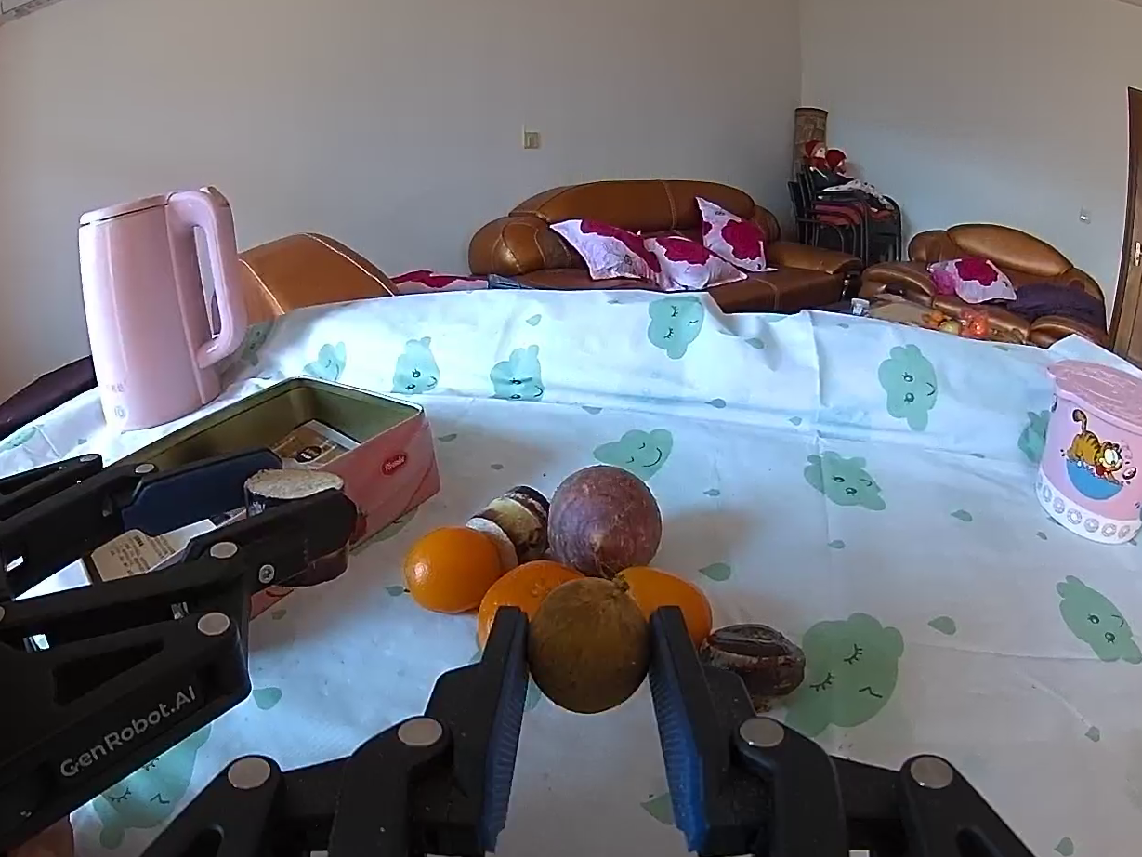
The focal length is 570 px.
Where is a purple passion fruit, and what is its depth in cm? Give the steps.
Position in the image: (605, 519)
Edges: (546, 521), (662, 521)
Apparent span = 662 - 546 = 116 px
True span ≈ 4.6 cm
Distance = focal length · true span / apparent span = 570 · 4.6 / 116 = 22.6 cm
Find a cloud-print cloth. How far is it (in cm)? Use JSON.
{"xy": [949, 672], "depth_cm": 18.0}
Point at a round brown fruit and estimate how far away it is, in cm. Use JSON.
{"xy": [588, 649], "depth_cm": 10.7}
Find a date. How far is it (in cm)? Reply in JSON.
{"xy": [754, 658], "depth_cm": 16.6}
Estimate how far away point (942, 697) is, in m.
0.170
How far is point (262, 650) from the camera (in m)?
0.206
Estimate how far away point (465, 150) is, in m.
2.281
